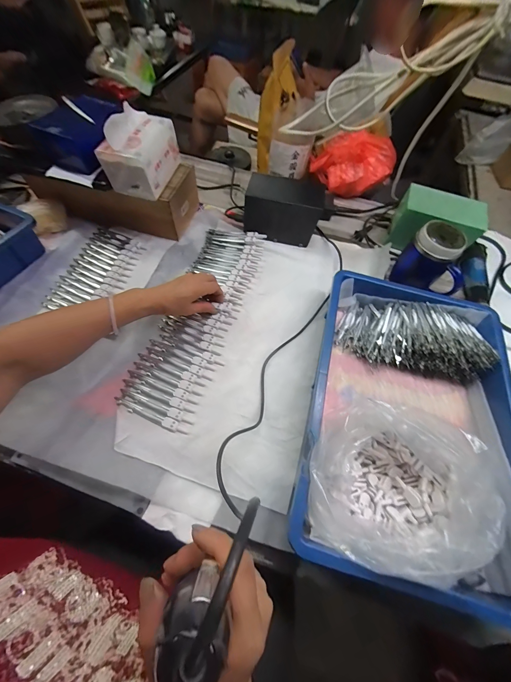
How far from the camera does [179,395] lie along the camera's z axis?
43.0cm

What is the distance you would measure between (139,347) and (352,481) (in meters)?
0.397

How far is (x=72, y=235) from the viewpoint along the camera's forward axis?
1.931 ft

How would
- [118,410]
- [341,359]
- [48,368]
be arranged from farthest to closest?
[341,359] > [118,410] > [48,368]

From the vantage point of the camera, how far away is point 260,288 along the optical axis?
0.552 m

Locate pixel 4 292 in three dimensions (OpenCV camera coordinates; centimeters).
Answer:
(-48.4, -9.3, 51.7)

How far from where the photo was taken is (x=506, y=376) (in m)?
0.410

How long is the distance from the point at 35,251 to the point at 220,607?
27.35 inches

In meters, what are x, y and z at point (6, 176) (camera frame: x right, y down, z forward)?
(-0.591, -0.392, 0.636)

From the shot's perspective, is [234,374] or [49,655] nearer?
[49,655]

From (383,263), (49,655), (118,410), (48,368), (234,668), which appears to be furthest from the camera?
(383,263)

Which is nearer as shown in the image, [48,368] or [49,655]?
[49,655]

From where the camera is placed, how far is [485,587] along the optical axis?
0.335m

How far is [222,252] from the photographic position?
0.584 metres

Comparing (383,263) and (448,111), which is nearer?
(383,263)

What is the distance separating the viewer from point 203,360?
463 millimetres

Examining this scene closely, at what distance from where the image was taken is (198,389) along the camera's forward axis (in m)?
0.443

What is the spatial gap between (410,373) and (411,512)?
0.224m

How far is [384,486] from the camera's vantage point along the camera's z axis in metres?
0.377

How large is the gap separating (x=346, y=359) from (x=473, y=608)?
32.8 cm

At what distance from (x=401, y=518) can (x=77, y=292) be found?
2.161 ft

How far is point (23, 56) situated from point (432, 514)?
7.789ft

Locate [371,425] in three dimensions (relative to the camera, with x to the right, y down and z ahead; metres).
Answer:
(0.150, 0.109, 0.345)
